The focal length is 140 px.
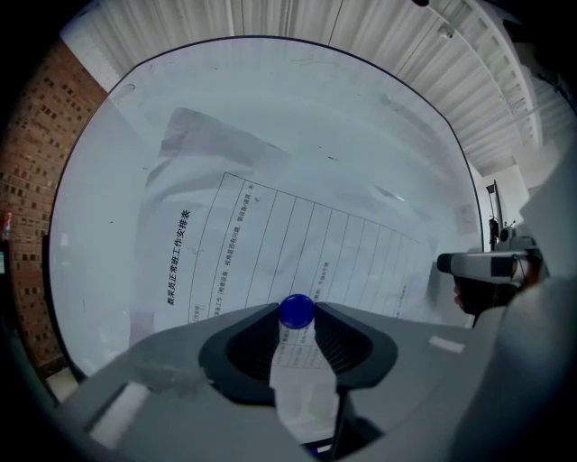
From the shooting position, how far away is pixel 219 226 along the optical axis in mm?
104

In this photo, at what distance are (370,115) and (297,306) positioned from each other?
25.9 centimetres

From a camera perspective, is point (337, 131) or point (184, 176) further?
point (337, 131)

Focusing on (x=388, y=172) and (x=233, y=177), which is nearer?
(x=233, y=177)

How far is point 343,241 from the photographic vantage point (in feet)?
0.39

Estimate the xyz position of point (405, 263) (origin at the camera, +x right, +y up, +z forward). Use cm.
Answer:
(13.2, -3.6, 12.7)

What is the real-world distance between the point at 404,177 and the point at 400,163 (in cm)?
2.1

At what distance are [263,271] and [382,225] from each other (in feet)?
0.41

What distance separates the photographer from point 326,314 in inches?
3.12

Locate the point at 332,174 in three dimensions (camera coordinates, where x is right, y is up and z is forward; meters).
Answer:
(0.040, 0.055, 0.120)

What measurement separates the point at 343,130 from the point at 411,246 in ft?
0.53

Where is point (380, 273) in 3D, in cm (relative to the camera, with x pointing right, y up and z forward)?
(9.3, -4.2, 12.2)

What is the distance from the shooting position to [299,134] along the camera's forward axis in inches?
4.71

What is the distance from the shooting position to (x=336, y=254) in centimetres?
11.5

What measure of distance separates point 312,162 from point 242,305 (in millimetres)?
139

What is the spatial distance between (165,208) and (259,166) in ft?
0.30

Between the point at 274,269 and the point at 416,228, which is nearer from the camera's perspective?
the point at 274,269

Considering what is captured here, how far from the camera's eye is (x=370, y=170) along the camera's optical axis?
0.426 ft

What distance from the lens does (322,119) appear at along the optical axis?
12.8cm

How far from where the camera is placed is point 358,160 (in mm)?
128

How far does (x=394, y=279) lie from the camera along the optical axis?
124 mm
